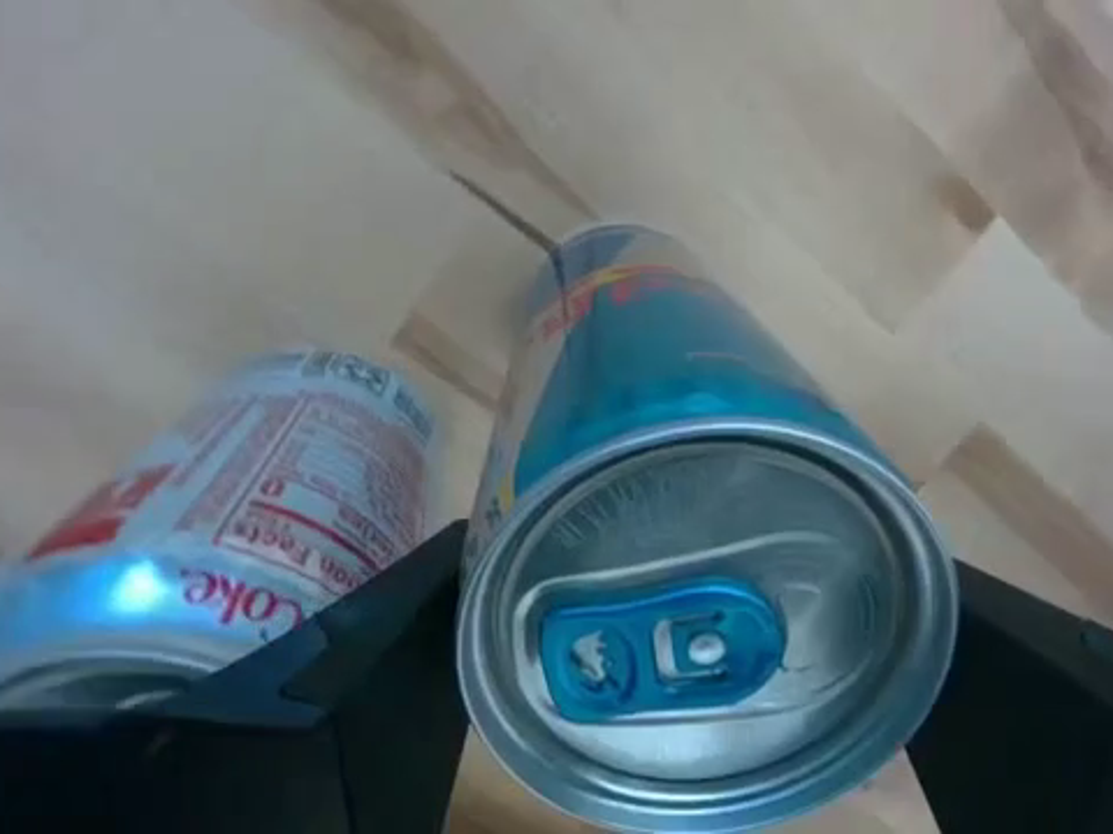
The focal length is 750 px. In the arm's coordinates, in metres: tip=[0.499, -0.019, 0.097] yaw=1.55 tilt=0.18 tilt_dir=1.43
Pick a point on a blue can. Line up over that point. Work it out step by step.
Blue can: pixel (668, 533)
Where the gripper would land: (674, 554)
Offset right in the picture ≈ -0.008 m
Offset up in the picture ≈ 0.020 m
Picture right, in the arm's axes = (cos(yaw), sin(yaw)) = (cos(1.55), sin(1.55)) = (0.021, 1.000)
Picture up, in the arm's axes = (-sin(yaw), cos(yaw)) = (-1.000, 0.021)
Move = offset right × picture right + offset up × picture up = -0.008 × (0.021, 1.000) + 0.020 × (-1.000, 0.021) = (-0.020, -0.008) m
Target = tip + move = (0.499, -0.019) + (-0.020, -0.008) = (0.479, -0.027) m
Distance to move = √((-0.020)² + (-0.008)²) = 0.022 m
Already lined up (within 0.02 m)? 0.022 ≥ 0.02, so no
